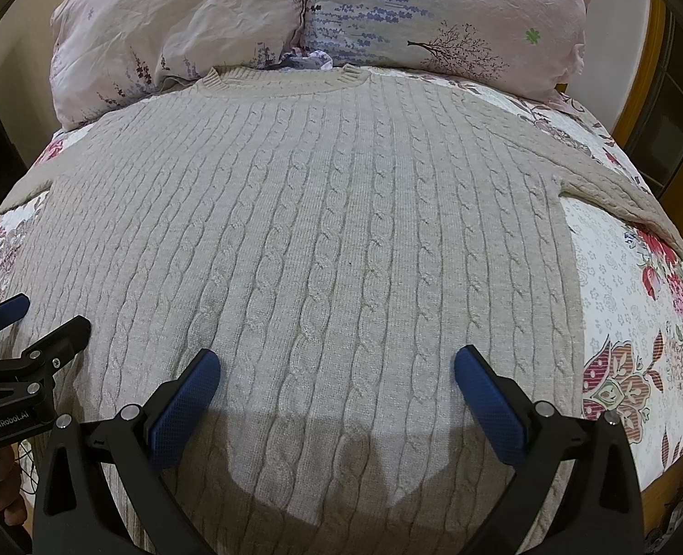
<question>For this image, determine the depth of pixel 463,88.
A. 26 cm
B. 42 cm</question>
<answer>A</answer>
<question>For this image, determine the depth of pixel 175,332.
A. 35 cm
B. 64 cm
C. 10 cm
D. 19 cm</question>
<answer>C</answer>
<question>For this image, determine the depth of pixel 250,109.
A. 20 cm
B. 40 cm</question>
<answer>A</answer>
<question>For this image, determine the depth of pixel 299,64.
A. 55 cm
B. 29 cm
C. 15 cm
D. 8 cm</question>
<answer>B</answer>
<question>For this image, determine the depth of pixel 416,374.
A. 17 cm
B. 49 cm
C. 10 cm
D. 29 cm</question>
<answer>C</answer>
